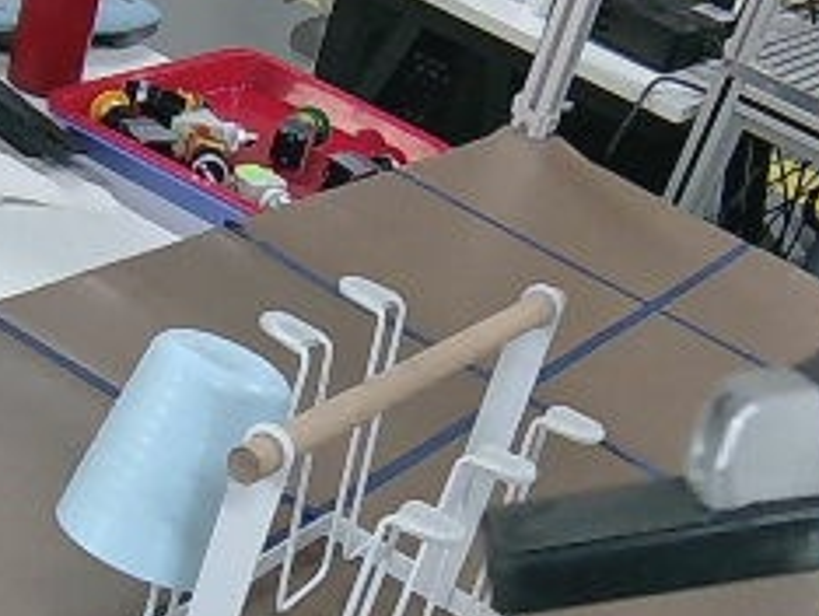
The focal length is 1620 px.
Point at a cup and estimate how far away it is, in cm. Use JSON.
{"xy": [138, 502], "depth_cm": 60.1}
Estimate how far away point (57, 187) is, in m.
1.245
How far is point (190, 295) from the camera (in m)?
1.004
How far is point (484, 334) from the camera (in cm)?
67.2
